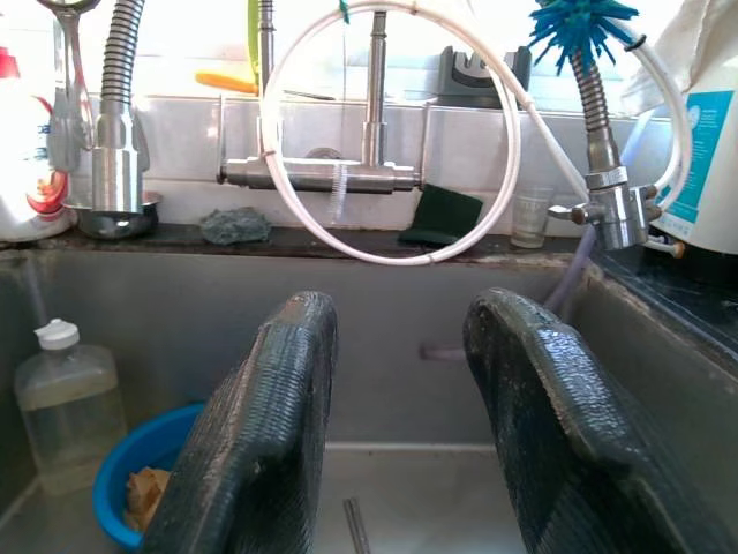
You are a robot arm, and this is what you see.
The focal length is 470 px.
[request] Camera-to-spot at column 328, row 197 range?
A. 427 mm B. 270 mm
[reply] A
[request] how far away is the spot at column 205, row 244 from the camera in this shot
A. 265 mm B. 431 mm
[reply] B
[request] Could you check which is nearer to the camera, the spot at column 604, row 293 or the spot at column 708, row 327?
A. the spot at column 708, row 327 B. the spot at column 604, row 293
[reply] A
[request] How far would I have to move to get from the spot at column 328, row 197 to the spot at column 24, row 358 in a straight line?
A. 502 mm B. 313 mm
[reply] B
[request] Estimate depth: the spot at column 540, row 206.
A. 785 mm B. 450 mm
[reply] B
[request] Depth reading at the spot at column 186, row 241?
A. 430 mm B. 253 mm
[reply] A
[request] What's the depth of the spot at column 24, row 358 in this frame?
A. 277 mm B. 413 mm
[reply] B
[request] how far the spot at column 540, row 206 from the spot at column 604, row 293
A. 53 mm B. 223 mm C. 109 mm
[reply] C
